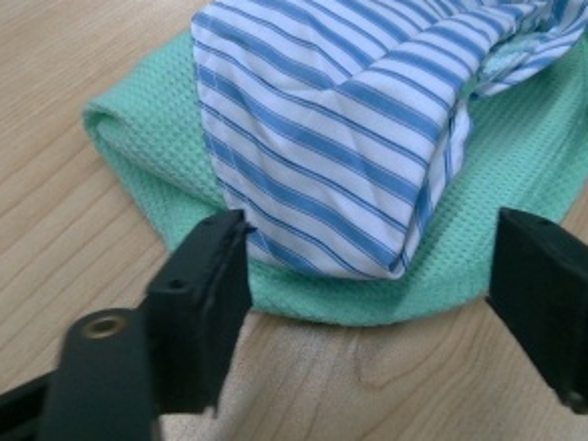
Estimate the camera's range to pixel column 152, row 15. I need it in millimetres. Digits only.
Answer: 181
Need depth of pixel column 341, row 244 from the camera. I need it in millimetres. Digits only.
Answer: 112
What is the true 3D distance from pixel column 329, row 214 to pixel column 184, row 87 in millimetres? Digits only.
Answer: 60
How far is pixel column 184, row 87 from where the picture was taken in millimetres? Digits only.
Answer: 133
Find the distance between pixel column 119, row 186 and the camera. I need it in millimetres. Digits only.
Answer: 149
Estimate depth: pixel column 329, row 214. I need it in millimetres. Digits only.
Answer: 113
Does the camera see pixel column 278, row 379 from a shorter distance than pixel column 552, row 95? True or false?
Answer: True.
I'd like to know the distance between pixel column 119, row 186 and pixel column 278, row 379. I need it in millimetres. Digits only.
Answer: 81
